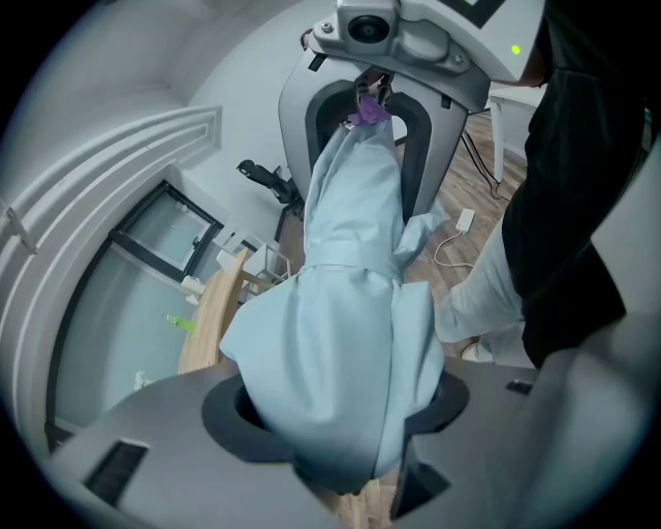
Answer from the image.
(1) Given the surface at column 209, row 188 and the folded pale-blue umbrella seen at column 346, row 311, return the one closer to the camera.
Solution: The folded pale-blue umbrella seen at column 346, row 311 is closer.
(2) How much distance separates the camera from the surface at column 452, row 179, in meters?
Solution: The camera is 1.120m from the surface at column 452, row 179.
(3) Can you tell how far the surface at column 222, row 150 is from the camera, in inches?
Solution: Roughly 68.5in.
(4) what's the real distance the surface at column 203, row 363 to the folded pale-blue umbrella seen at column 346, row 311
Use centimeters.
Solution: My estimate is 84.4cm.
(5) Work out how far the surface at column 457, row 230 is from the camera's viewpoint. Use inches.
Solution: The surface at column 457, row 230 sits about 36.3in away.
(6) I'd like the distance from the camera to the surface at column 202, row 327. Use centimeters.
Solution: 69.9cm.
